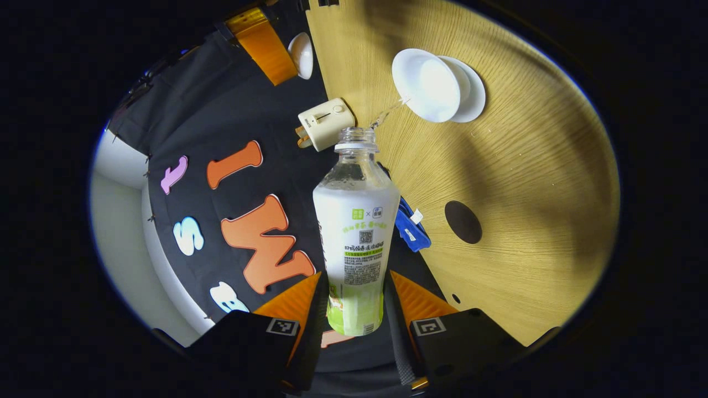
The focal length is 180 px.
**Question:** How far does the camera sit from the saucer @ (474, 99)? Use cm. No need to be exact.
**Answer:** 9

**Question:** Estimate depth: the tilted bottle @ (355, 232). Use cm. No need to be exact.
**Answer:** 9

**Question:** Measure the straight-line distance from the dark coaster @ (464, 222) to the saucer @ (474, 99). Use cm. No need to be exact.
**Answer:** 22

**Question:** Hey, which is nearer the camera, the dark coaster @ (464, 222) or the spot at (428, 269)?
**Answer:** dark coaster @ (464, 222)

